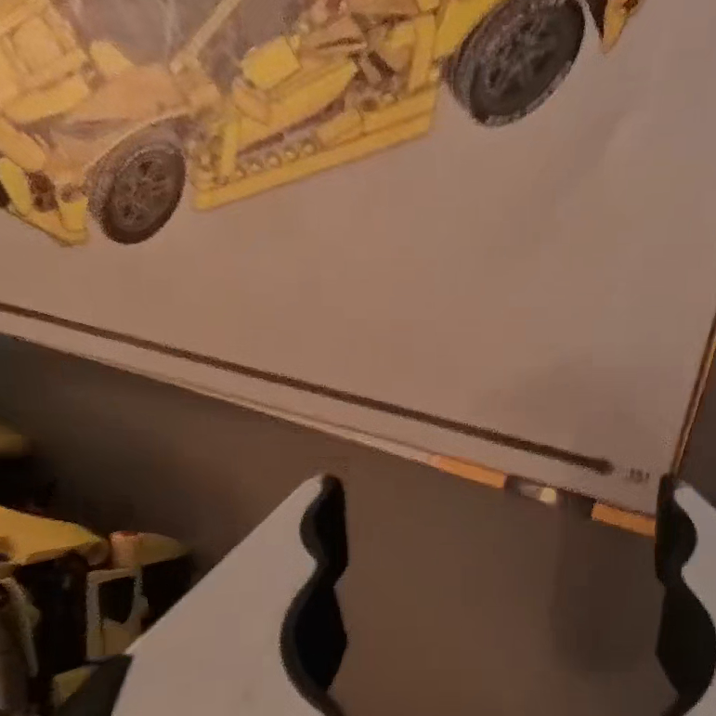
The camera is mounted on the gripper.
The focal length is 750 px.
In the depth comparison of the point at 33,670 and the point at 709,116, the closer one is the point at 709,116.
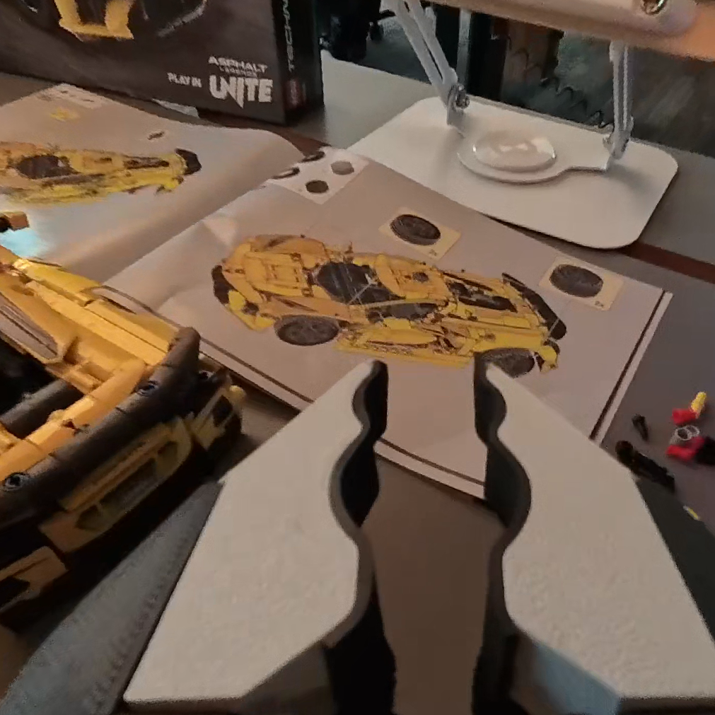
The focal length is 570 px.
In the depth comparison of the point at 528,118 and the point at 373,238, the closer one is the point at 373,238.
